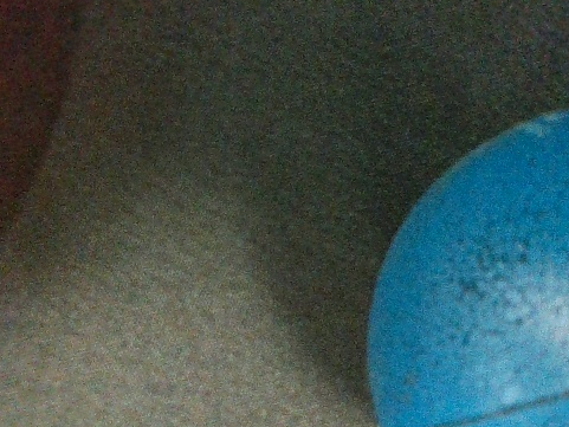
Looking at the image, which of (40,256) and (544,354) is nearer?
(544,354)

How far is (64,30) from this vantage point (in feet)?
0.414

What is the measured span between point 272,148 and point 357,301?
3.0 centimetres

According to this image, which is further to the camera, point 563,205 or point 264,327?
point 264,327

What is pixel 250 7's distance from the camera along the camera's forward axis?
4.89 inches

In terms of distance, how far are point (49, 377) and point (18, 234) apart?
2.5 centimetres

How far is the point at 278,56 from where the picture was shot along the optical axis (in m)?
0.124

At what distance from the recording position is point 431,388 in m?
0.073

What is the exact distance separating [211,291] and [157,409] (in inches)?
0.87

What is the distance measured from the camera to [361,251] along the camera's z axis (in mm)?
122

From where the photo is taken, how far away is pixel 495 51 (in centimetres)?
12.1

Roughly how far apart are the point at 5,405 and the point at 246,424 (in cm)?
4.1

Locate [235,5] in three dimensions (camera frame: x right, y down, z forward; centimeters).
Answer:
(-0.8, -3.5, 12.4)

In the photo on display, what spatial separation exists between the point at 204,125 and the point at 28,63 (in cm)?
3.2

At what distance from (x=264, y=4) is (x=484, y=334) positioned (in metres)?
0.076

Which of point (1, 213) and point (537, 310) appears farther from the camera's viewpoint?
point (1, 213)

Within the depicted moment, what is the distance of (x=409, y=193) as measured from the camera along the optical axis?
4.79 inches

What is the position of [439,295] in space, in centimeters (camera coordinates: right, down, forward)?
(1.6, 0.8, 7.4)

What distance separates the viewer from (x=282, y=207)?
0.404 feet

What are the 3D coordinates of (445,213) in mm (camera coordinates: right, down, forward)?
(18, 0, 79)

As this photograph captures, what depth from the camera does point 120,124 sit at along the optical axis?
12.5cm
